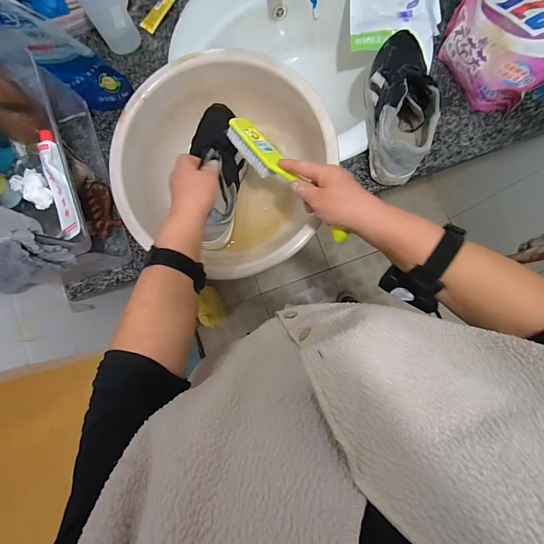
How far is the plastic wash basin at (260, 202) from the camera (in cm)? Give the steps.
Opposite edges: (220, 49), (220, 280)
True span ≈ 37.2 cm
Span in pixels = 280 - 49 = 231 px
Focal length ≈ 330 px
Depth = focal length · true span / span in pixels = 330 · 37.2 / 231 = 53.1 cm
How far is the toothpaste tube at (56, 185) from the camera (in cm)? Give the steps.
Opposite edges: (43, 130), (74, 237)
True span ≈ 15.8 cm
Span in pixels = √((74 - 43)² + (237 - 130)²) = 111 px
Depth = focal length · true span / span in pixels = 330 · 15.8 / 111 = 47.0 cm
